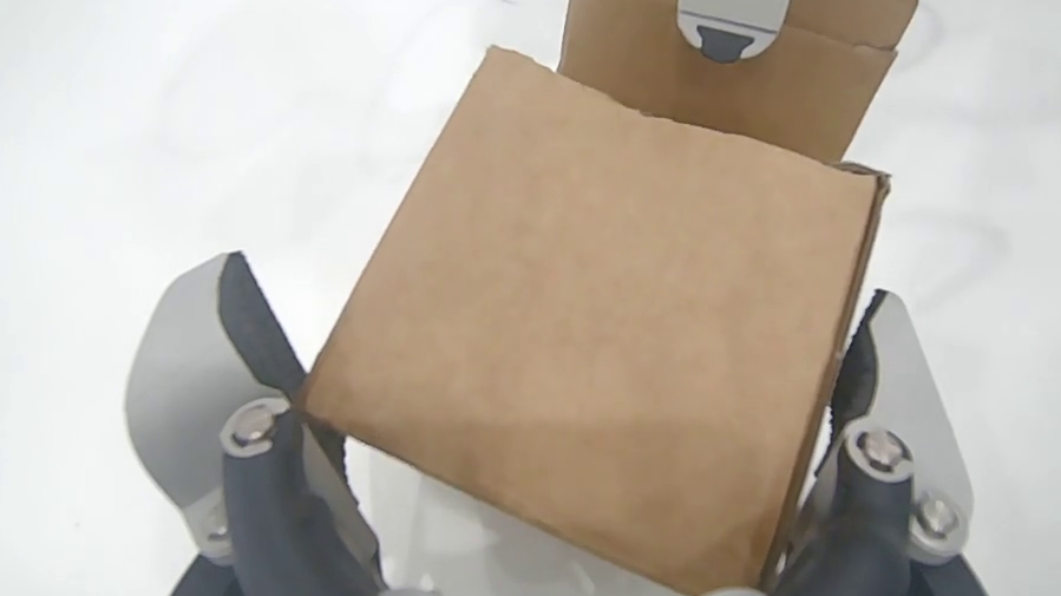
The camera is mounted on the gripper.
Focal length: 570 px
- The cardboard located at <595, 322> — depth?
- 9.7 cm
- What's the cardboard located at <595, 322>'s width?
- 8.4 cm
